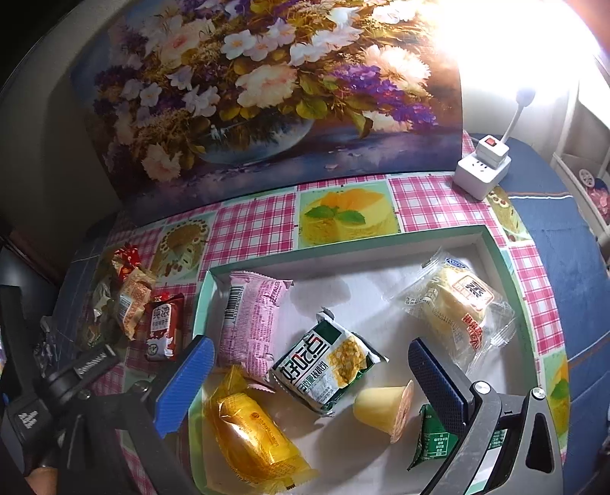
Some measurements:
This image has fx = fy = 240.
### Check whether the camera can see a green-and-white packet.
Yes

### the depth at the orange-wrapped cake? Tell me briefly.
The depth is 5.2 in.

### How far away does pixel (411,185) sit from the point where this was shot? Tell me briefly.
It's roughly 10.4 in from the lens.

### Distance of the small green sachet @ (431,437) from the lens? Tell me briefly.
Roughly 4.4 in.

